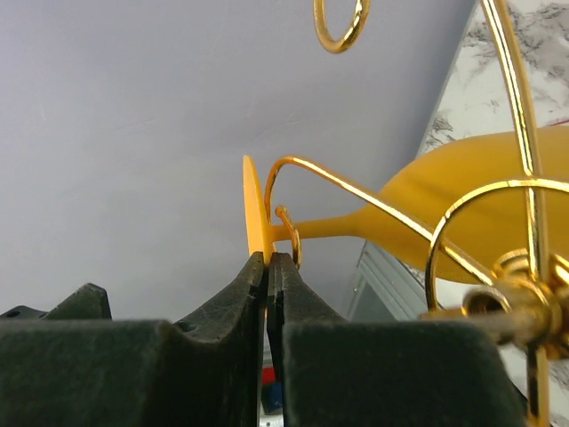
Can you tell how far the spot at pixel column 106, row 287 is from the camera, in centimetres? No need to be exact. 55 cm
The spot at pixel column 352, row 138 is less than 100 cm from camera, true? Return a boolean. true
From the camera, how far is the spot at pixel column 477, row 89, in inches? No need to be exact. 17 in
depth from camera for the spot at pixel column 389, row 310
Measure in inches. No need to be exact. 24 in
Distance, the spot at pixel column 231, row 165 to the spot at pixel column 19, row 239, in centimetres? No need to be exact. 30 cm
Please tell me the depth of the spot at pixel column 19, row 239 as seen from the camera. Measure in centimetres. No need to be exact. 46 cm
